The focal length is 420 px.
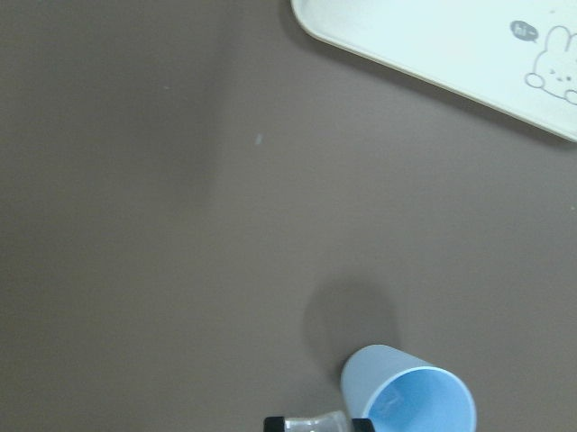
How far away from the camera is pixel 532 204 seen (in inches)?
14.49

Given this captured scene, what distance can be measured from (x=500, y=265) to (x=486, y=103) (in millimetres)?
140

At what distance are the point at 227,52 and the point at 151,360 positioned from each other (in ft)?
0.806

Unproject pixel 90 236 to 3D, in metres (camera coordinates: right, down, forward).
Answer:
(-0.148, 0.013, 0.313)

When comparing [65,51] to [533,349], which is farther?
[533,349]

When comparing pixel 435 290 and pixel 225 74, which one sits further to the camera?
pixel 435 290

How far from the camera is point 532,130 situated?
1.207ft

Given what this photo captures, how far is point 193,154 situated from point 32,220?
0.415 ft

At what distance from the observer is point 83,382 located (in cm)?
31.2

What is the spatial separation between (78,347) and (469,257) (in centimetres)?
32.0

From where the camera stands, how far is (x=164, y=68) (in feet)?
1.056

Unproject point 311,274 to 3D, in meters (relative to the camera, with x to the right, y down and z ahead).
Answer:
(0.018, 0.046, 0.338)

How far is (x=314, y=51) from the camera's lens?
33.9cm

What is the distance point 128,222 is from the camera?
1.041 ft

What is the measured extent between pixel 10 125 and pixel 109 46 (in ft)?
0.305

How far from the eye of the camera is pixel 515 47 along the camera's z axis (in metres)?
0.364

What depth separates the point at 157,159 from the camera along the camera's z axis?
0.321m

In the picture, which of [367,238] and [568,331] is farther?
[568,331]

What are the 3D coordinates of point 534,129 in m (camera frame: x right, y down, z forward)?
(0.216, -0.079, 0.368)

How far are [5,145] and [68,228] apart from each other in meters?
0.074

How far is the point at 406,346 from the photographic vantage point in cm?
35.0
